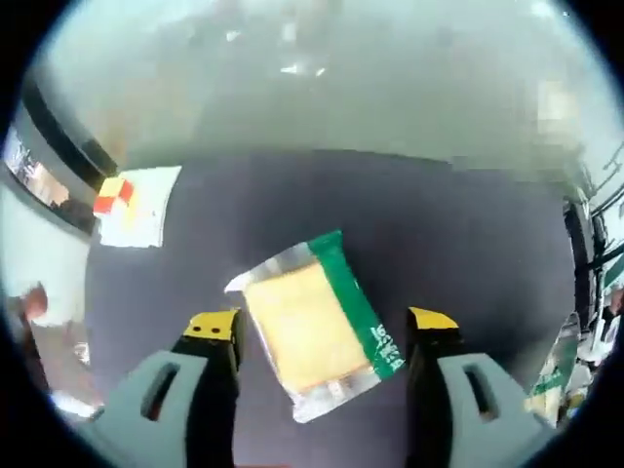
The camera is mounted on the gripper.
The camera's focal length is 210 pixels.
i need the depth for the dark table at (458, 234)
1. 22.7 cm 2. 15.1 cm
1
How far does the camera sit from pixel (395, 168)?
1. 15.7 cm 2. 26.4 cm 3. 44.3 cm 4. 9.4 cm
2
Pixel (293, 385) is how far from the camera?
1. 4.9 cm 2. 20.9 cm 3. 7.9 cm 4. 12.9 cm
4
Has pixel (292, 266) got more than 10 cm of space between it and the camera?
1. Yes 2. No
1
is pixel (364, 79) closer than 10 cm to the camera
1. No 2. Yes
1
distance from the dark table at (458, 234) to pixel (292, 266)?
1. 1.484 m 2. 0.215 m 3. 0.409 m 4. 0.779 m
2
